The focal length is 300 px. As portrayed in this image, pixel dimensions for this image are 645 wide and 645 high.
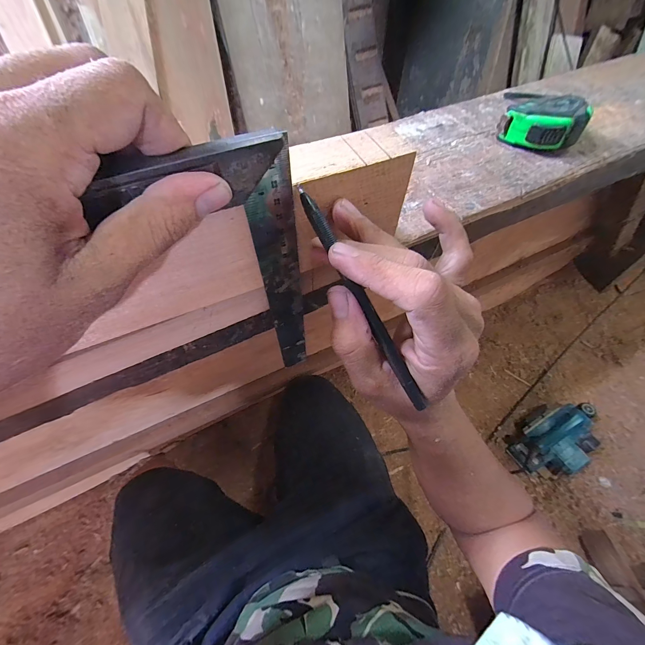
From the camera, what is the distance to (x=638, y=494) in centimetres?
78.6

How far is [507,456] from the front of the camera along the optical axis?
82.7 cm

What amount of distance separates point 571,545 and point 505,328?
598mm

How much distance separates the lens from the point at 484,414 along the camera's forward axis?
2.981ft

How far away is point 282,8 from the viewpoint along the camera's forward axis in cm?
67.9

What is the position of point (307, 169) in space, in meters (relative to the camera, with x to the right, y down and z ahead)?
(-0.008, -0.083, 0.165)

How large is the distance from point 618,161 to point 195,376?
662 mm

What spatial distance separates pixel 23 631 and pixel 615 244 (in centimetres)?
181.0

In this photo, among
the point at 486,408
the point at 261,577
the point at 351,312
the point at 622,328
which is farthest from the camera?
the point at 622,328

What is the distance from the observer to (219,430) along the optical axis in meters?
0.765

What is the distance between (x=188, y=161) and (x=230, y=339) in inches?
6.73

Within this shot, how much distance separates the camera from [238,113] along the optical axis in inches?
31.69

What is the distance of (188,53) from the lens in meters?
0.631

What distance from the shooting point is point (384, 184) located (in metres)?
0.187

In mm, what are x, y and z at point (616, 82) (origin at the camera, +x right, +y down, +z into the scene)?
(444, -362, 458)

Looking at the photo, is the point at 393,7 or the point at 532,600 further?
the point at 393,7

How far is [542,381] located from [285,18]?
1185mm

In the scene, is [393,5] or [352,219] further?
[393,5]

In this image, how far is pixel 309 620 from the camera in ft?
1.038

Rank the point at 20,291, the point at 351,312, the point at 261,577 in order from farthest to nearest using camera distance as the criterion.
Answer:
the point at 261,577 > the point at 351,312 > the point at 20,291

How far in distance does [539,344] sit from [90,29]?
4.566 ft

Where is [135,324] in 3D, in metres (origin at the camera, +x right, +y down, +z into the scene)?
(-0.117, 0.002, 0.190)

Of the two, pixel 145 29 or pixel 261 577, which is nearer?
pixel 261 577
